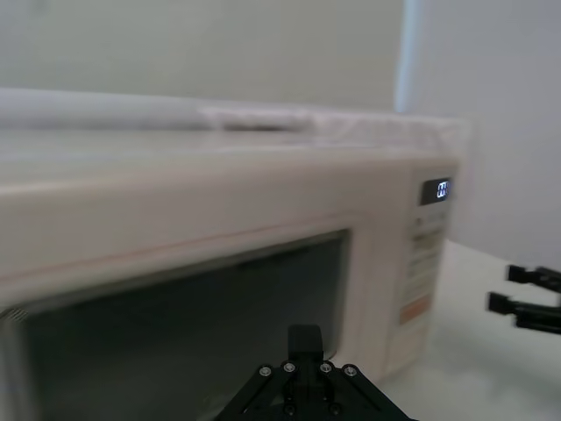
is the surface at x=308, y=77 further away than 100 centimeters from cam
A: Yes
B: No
B
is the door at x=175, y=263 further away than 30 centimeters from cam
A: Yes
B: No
B
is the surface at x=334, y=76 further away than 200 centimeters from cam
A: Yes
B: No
B
